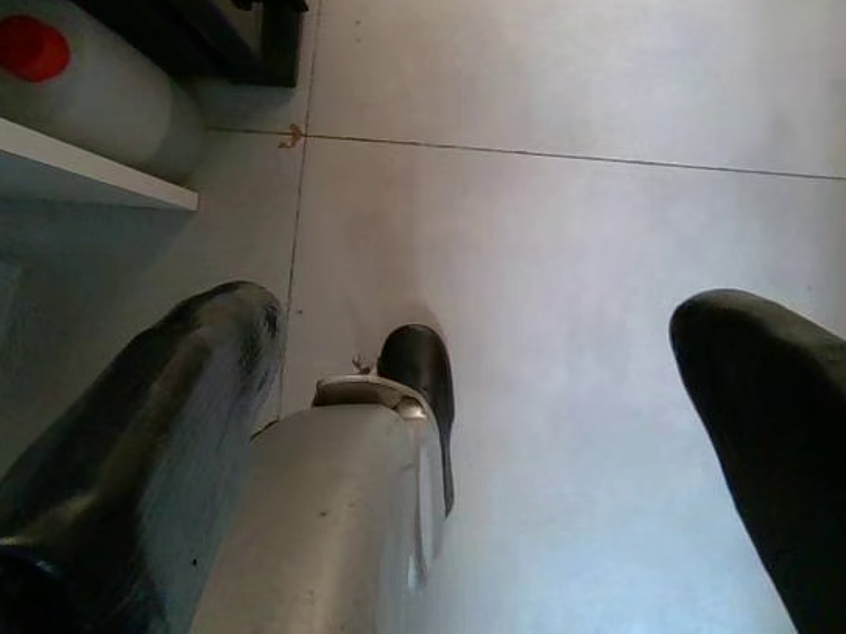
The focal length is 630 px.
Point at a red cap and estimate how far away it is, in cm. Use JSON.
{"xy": [30, 47], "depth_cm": 42.2}
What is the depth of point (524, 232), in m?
0.644
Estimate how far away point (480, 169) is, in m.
0.647
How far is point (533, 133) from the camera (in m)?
0.646
